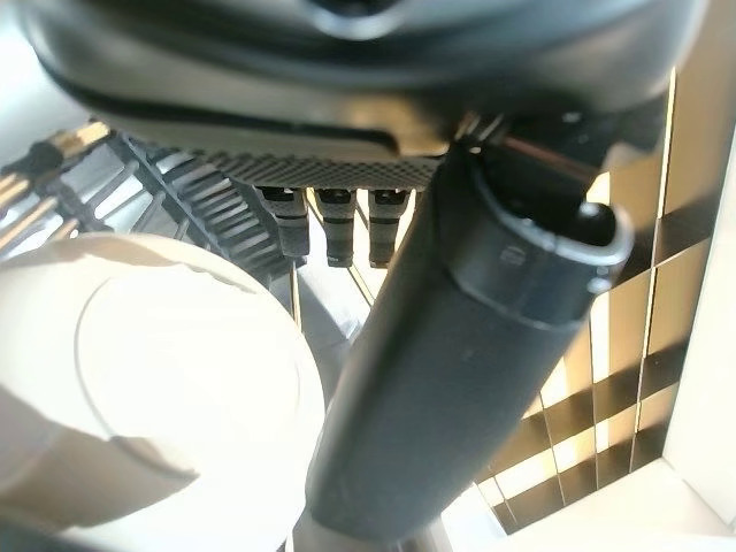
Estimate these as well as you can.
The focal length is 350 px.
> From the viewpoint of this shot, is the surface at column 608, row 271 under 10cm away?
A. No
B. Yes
B. Yes
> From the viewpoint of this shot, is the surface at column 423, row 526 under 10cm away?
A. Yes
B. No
A. Yes
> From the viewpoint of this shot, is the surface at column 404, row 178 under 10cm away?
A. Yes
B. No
A. Yes
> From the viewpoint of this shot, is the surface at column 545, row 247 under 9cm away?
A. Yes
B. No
A. Yes
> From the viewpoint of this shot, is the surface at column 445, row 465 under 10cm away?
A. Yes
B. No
A. Yes
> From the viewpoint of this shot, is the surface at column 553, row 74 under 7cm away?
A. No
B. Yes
B. Yes
